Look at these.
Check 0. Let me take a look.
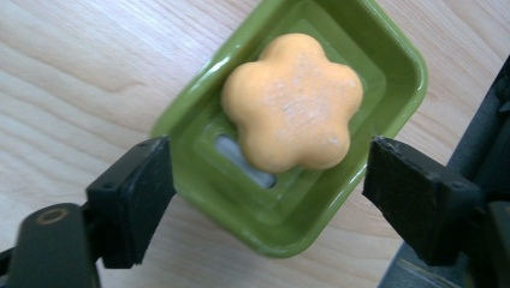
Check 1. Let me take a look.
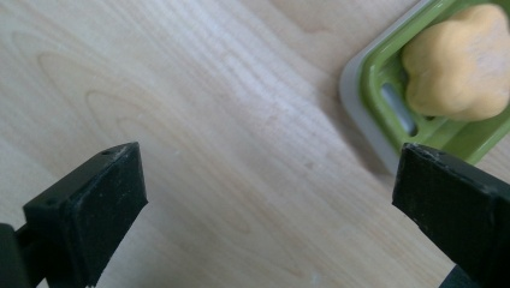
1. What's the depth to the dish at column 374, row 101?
The estimated depth of the dish at column 374, row 101 from the camera is 13.7 centimeters.
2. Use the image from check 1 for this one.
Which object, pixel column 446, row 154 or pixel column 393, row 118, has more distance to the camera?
Given pixel column 446, row 154 and pixel column 393, row 118, the farther one from the lens is pixel column 393, row 118.
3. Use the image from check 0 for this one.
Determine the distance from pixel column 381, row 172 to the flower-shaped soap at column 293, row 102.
The straight-line distance between pixel column 381, row 172 and the flower-shaped soap at column 293, row 102 is 4.7 centimeters.
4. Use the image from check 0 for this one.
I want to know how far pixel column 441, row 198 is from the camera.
Pixel column 441, row 198 is at a depth of 6.7 centimeters.
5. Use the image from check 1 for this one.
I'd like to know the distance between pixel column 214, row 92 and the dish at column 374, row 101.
distance from pixel column 214, row 92 to the dish at column 374, row 101 is roughly 9.0 centimeters
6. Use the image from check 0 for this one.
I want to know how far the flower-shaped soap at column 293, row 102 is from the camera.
The flower-shaped soap at column 293, row 102 sits 11.6 centimeters from the camera.
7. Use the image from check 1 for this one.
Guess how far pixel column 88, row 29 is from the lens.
From where the picture was taken, pixel column 88, row 29 is about 14.4 centimeters away.
